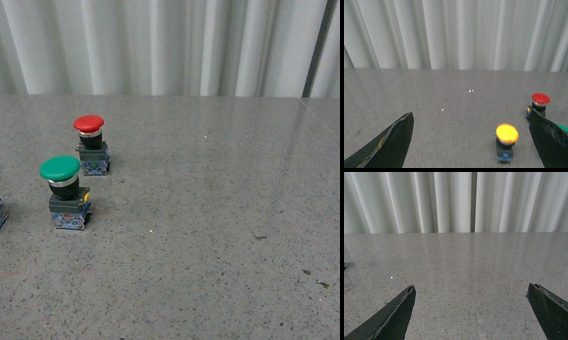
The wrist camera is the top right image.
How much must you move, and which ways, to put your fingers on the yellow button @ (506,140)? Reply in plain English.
7.7 cm to the right, 13.5 cm down and 8.2 cm forward.
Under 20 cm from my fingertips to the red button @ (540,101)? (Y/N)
N
